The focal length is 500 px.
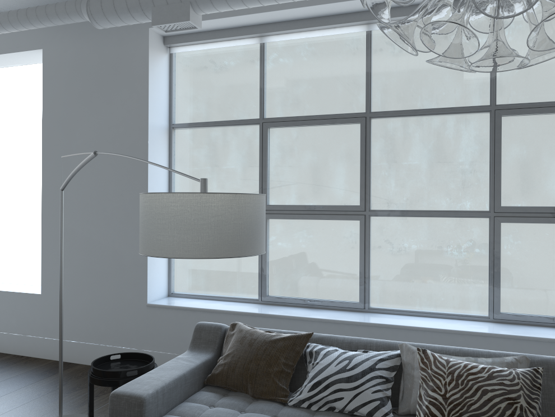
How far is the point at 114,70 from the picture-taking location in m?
4.35

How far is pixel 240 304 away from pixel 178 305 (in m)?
0.52

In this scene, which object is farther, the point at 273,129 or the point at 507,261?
the point at 507,261

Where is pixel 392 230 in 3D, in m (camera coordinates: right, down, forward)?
(4.57, 0.89, 19.79)

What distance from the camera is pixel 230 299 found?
4327 mm

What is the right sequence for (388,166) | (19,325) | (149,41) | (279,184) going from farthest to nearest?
(388,166) > (279,184) > (19,325) > (149,41)

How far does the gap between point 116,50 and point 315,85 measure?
50.7 feet

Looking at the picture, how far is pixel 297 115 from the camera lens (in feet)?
61.6

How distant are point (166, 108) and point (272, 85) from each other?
568 inches

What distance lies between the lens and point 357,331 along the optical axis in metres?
3.62

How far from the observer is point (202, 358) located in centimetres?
290

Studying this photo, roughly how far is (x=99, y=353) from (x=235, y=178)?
1293 centimetres

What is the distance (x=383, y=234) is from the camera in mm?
18849

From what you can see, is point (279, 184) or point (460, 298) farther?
point (460, 298)

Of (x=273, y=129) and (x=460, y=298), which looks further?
(x=460, y=298)

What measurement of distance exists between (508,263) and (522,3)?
22.0 m

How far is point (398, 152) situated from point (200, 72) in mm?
8375

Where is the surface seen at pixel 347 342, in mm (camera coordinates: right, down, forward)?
(395, 758, 2816)

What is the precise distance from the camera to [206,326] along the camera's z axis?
3.13 meters

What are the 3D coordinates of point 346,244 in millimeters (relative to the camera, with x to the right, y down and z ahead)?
(2614, 1364, 18913)

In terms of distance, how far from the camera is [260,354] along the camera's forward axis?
2.73m

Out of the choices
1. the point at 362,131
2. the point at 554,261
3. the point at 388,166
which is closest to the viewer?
the point at 362,131

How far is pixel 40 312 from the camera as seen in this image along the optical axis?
4.64 m
